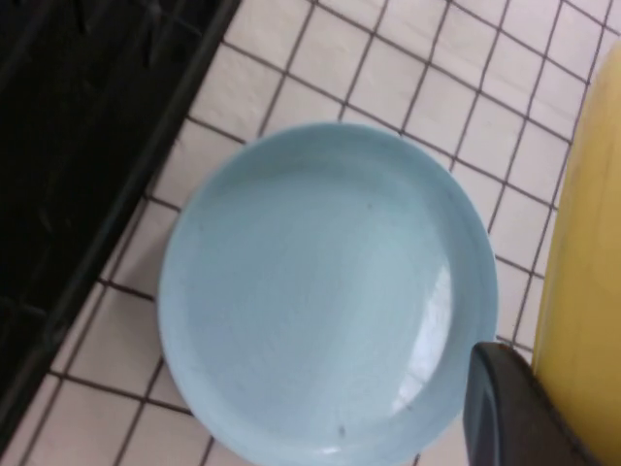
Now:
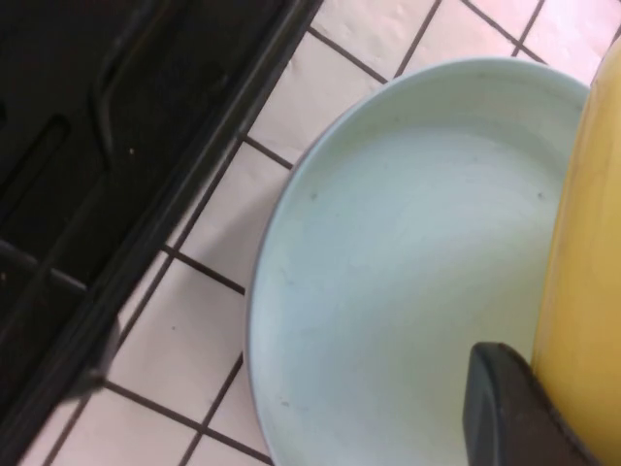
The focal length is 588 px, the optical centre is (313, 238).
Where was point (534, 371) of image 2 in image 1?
on the gripper
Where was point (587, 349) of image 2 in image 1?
moved
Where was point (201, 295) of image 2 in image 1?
[130, 309]
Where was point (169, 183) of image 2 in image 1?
[98, 236]
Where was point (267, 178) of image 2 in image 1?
[169, 222]
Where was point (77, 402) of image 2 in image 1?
[50, 392]
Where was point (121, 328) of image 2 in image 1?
[76, 338]
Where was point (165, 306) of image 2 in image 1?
[105, 320]
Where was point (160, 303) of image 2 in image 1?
[101, 318]
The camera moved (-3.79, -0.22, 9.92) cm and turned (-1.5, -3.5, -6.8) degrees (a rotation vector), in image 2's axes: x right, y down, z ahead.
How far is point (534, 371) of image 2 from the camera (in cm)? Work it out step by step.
Match in image 1: it moves with the camera, so can't triangulate
Estimated depth ~ 10.2 cm
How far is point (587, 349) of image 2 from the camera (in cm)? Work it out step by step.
Match in image 1: it moved, so can't triangulate
Estimated depth ~ 9.3 cm
